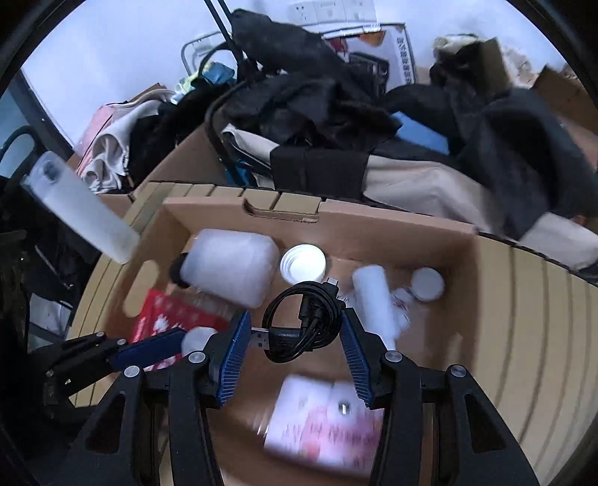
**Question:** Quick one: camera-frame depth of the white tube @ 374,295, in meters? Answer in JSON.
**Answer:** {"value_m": 0.163}

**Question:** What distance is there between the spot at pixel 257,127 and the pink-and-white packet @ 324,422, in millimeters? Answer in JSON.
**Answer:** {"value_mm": 430}

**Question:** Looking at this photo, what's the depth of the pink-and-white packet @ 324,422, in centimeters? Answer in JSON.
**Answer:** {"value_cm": 13.4}

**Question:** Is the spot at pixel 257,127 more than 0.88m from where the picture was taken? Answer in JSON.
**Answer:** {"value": false}

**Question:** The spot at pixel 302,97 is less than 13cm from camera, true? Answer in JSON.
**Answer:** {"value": false}

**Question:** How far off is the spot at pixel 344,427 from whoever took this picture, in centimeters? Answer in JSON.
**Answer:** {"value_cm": 12.8}

